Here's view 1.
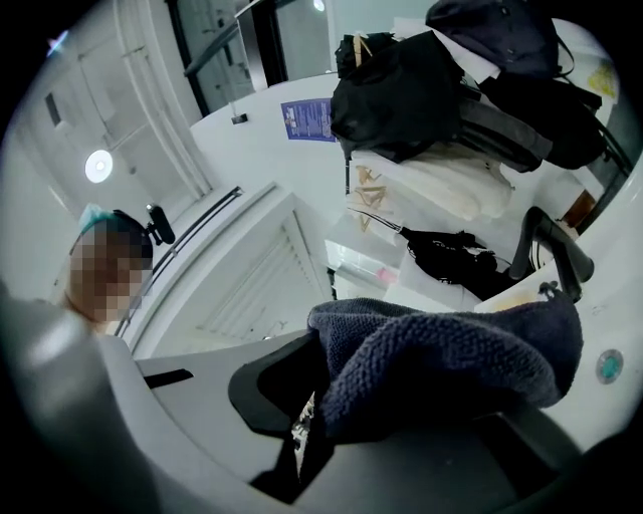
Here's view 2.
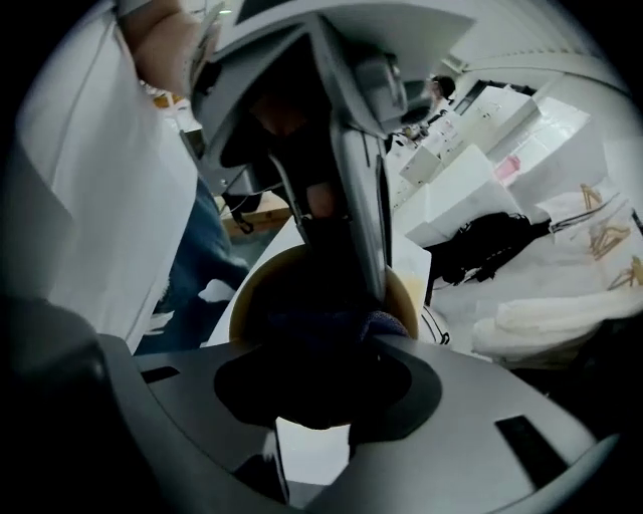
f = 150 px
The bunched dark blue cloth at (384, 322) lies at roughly 0.2 ft from the camera.
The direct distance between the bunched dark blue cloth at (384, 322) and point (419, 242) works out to 3.9 ft.
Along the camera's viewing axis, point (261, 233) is 3.5 ft out.
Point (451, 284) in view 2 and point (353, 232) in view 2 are 3.4 ft apart.
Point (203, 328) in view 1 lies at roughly 4.9 ft from the camera.
